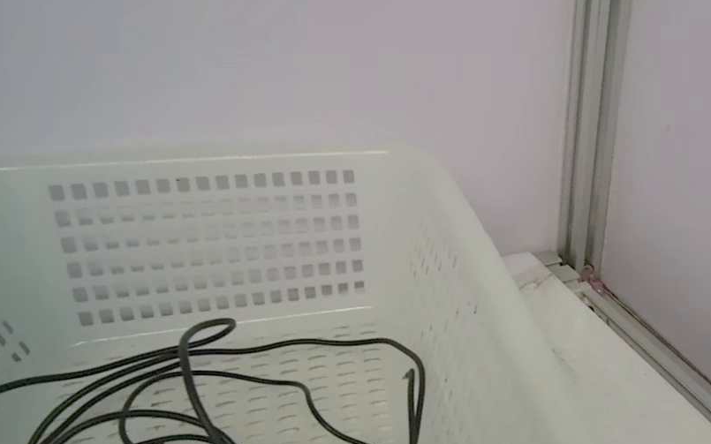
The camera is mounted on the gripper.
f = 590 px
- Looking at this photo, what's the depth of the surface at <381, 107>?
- ~0.442 meters
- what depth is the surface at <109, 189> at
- ~0.399 meters
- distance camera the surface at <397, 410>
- ~0.324 meters
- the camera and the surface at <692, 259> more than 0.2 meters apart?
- Yes
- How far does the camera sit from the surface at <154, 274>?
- ~0.409 meters
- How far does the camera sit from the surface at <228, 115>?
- ~0.422 meters
